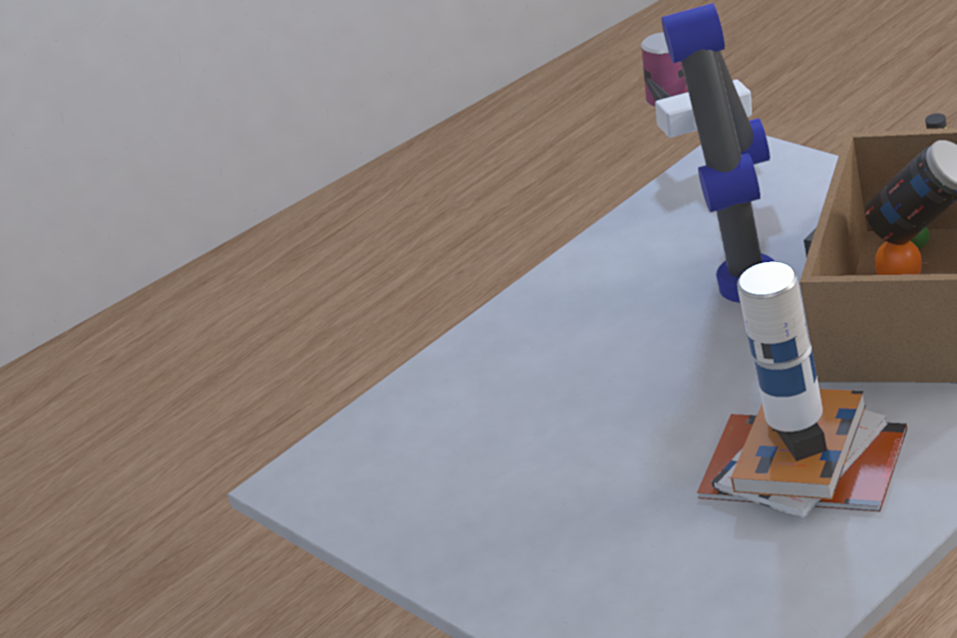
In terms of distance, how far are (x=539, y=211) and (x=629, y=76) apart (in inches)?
26.33

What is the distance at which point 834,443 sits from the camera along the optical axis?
259.8 centimetres

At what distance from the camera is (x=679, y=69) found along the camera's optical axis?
10.980ft

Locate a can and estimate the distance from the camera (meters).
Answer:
(773, 313), 2.477 meters

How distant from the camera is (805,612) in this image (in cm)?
242.9

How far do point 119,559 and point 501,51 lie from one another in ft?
6.54

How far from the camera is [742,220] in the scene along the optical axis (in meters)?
2.92

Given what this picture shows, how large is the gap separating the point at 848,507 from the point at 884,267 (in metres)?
0.46

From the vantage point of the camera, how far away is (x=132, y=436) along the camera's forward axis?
15.257 ft

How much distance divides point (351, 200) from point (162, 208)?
500 mm

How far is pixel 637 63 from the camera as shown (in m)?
5.56

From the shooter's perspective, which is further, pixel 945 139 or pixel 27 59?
pixel 27 59

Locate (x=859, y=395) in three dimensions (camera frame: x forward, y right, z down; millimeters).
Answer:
(2666, 505, 101)

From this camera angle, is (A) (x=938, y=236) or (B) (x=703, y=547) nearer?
(B) (x=703, y=547)

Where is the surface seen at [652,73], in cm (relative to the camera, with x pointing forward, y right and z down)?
(335.2, 29.0, -40.9)

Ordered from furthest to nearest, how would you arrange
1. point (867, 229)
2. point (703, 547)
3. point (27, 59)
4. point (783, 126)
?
point (783, 126) > point (27, 59) > point (867, 229) > point (703, 547)

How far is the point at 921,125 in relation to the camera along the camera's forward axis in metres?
4.95

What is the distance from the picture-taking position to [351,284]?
4967mm
